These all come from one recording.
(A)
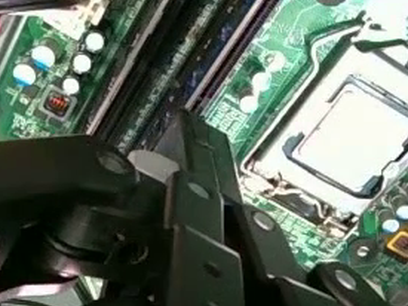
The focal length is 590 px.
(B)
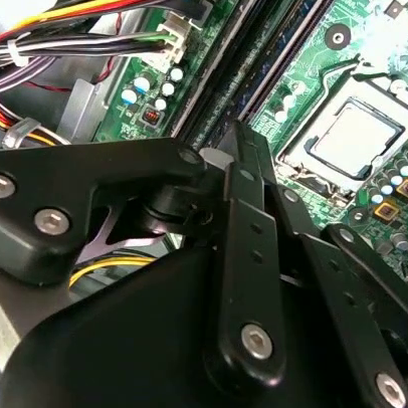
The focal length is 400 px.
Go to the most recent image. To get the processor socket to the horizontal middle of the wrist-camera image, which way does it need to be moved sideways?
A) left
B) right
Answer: A)
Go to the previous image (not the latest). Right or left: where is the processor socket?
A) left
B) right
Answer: B)
